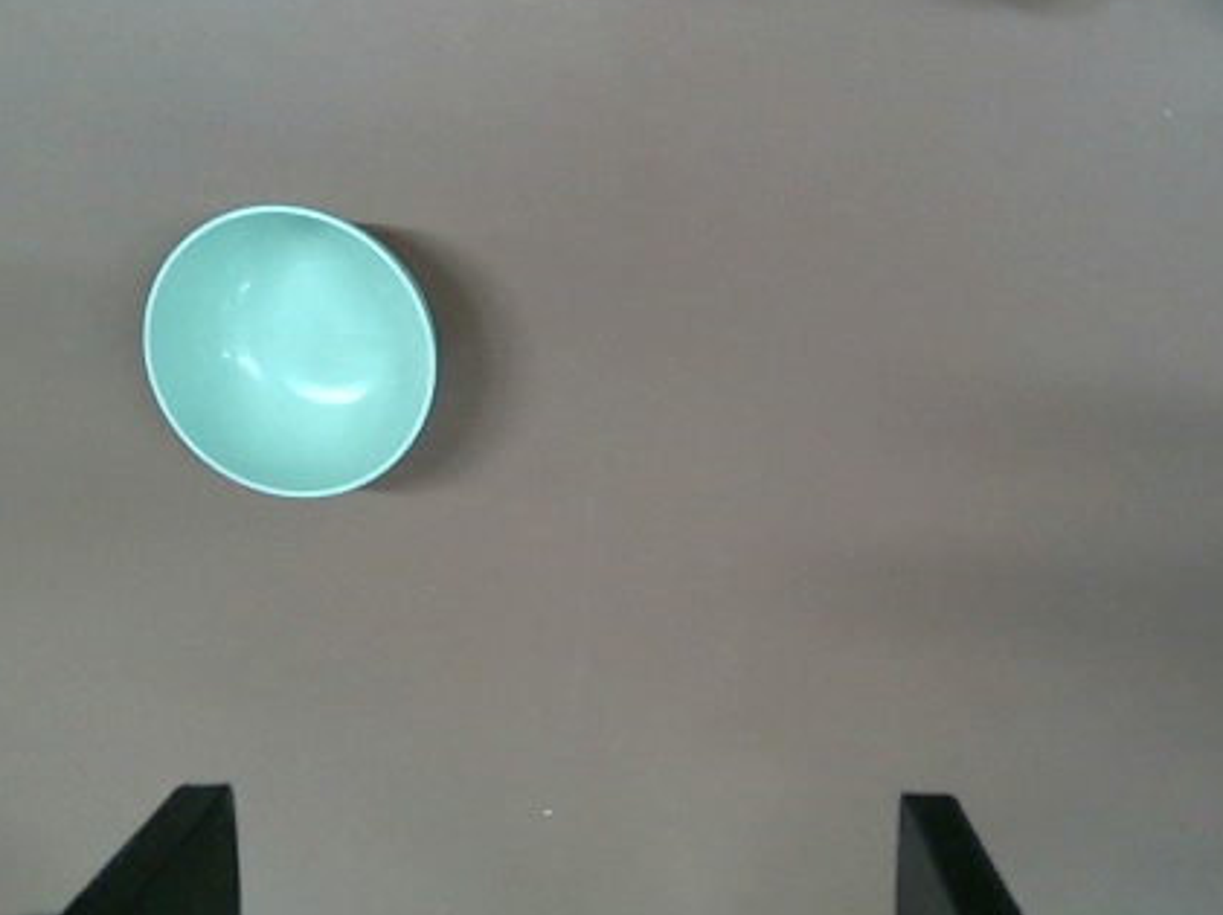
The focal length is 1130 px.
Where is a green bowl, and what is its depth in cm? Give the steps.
Pixel: (286, 332)
Edge pixels: (146, 351), (434, 351)
Span in pixels = 434 - 146 = 288 px
True span ≈ 13.2 cm
Distance from the camera = focal length × true span / span in pixels = 1130 × 13.2 / 288 = 51.8 cm
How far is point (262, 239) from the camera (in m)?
0.522
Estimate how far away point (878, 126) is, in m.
0.514
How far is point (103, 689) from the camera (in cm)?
62.5
